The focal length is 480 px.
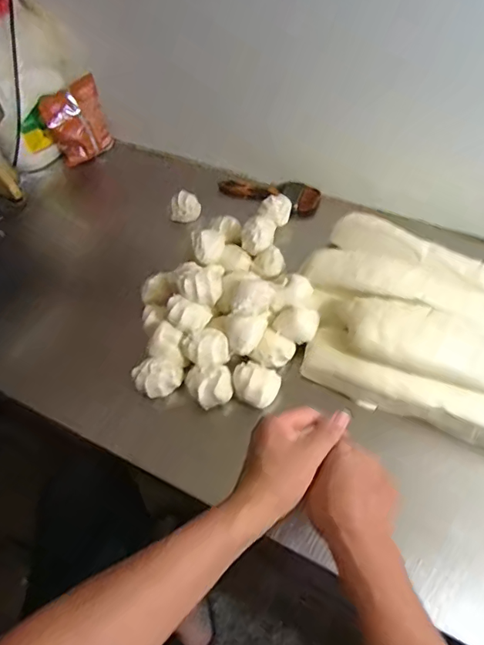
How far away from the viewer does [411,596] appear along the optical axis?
0.371 metres

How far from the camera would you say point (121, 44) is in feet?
3.092

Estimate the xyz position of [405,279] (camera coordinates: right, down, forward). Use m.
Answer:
(0.226, -0.060, 0.649)

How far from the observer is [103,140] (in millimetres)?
1037

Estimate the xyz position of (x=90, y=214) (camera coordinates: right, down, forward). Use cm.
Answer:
(-36.3, -26.2, 113.8)

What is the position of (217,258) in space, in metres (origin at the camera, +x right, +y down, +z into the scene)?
(-0.039, -0.107, 0.775)

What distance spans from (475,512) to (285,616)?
0.564 m

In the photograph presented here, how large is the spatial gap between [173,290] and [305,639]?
0.756 meters

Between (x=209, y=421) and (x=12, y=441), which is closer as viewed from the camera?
(x=209, y=421)

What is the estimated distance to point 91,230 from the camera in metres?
1.162

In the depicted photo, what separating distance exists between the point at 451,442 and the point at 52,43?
3.304 feet

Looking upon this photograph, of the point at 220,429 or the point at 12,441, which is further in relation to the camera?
the point at 12,441

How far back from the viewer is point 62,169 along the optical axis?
3.438 feet

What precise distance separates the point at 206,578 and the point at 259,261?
1.610ft

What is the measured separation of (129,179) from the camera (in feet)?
3.702

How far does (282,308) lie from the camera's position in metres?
0.697

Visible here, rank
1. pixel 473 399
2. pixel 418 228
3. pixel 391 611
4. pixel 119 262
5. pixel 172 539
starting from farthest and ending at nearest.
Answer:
1. pixel 119 262
2. pixel 418 228
3. pixel 473 399
4. pixel 172 539
5. pixel 391 611

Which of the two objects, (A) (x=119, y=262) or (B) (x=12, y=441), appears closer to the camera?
(B) (x=12, y=441)

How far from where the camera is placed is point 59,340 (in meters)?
1.202

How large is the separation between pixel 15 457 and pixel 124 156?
73.1 centimetres

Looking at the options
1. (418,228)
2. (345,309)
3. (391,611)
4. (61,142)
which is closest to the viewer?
(391,611)

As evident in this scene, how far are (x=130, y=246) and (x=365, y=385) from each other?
0.801 m

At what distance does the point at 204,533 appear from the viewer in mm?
424
